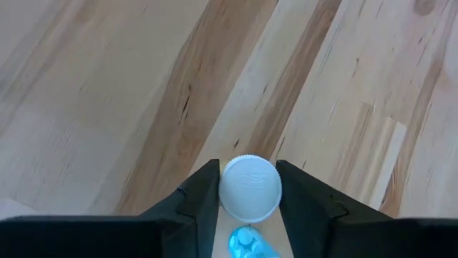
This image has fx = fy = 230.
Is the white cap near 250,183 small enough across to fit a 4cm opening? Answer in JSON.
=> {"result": true}
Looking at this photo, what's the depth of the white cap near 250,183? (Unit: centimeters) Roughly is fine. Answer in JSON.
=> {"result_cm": 9}
